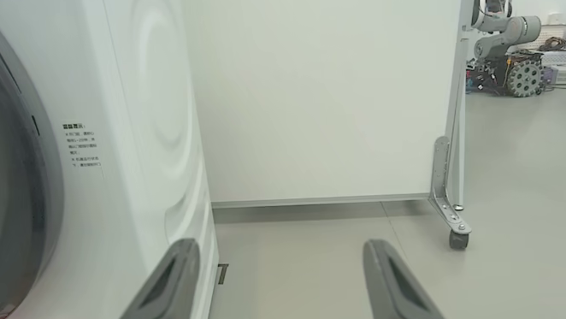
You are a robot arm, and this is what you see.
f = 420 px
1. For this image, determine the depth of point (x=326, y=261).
approximately 38.6 in
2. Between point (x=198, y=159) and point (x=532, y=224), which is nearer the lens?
point (x=198, y=159)
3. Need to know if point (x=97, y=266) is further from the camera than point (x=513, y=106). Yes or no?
no
